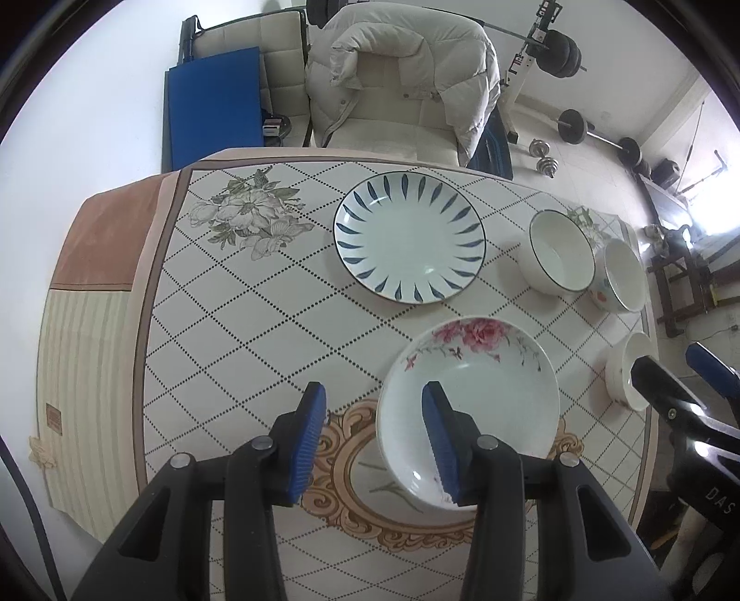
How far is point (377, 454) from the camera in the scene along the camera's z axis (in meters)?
0.276

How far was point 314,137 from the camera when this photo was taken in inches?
31.71

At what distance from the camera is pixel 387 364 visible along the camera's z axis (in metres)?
0.300

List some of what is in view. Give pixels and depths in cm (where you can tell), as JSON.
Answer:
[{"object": "dark-rimmed bowl", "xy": [562, 259], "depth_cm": 33.3}, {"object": "blue mat", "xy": [212, 106], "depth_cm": 55.6}, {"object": "blue-striped plate", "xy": [409, 238], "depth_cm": 33.3}, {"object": "table", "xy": [222, 323], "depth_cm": 30.1}, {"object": "small bowl", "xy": [626, 370]}, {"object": "patterned bowl", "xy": [622, 277]}]

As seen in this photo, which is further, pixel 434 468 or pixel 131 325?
pixel 131 325

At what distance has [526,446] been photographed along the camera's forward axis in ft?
0.819

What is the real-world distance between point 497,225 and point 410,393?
25.7 cm

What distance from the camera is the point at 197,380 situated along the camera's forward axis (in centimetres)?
28.2

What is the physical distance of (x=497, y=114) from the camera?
116.9 centimetres

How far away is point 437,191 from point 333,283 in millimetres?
179

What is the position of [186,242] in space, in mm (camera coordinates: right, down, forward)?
(-258, -101, 324)

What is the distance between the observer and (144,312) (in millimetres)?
297

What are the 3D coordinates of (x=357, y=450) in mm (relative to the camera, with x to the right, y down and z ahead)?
(-15, 143, 276)

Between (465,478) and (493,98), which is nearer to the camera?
(465,478)

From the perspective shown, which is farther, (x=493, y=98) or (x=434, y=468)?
(x=493, y=98)

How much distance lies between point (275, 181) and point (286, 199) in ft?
0.130

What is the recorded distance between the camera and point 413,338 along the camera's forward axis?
308 millimetres

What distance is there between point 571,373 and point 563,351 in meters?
0.034
